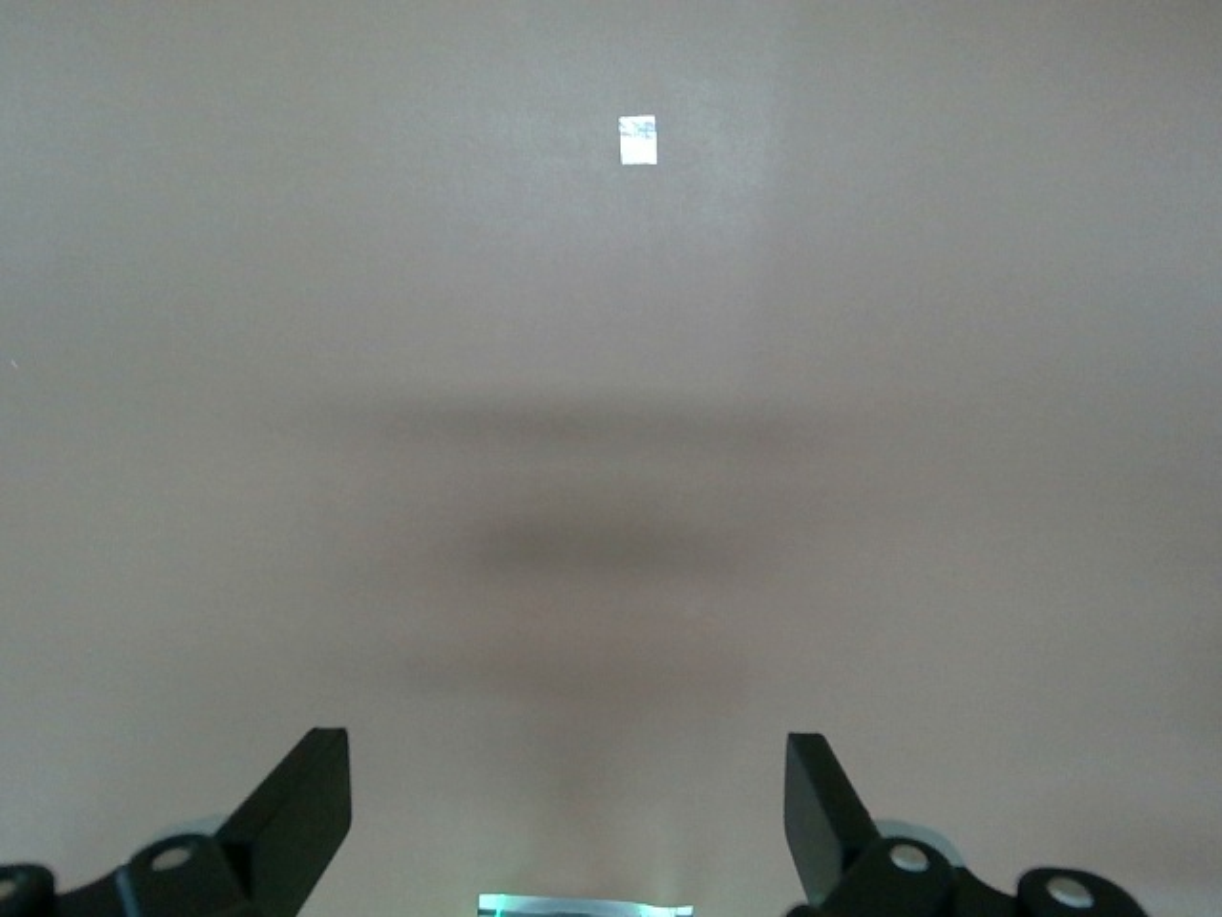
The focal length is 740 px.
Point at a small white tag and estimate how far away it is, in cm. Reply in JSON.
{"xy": [638, 128], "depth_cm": 49.4}
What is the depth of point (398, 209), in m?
0.508
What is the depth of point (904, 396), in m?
0.544
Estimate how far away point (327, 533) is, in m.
0.574
